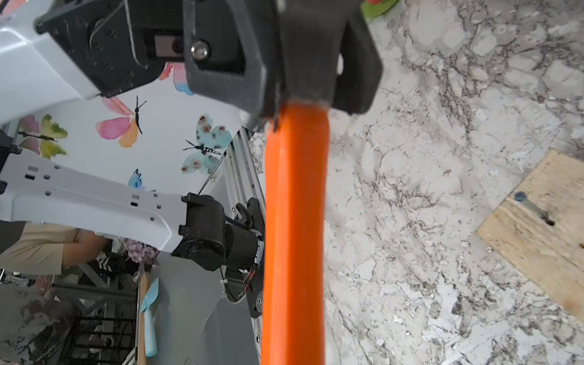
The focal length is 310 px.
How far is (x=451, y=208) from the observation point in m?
0.315

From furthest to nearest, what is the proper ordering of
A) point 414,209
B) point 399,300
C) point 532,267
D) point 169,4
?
point 414,209
point 399,300
point 532,267
point 169,4

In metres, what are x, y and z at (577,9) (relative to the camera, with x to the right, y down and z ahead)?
(0.251, -0.141, 0.296)

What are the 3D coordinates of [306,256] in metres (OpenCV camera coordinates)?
(0.003, 0.016, 0.073)

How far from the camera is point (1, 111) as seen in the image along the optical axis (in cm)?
22.4

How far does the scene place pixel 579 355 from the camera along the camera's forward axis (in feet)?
0.702

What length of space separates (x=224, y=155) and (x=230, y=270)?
0.331m

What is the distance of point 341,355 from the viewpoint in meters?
0.346

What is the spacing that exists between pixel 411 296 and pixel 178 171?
0.602 m

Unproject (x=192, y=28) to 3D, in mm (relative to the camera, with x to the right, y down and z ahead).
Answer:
(-31, -45, 101)

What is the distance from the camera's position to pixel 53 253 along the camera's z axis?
1253mm

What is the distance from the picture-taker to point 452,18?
1.296 feet

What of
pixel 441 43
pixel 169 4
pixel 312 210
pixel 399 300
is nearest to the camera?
pixel 312 210

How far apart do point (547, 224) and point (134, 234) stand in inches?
15.95

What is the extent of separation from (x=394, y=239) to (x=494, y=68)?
7.49 inches

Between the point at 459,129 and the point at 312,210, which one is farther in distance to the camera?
the point at 459,129

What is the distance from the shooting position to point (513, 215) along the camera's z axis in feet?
0.786

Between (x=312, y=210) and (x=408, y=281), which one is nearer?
(x=312, y=210)

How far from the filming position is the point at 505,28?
34.1 cm

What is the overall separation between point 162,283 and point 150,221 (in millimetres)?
486

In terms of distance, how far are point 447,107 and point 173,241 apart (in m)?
0.359

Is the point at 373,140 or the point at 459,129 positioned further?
the point at 373,140

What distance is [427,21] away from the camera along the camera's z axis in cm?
42.3
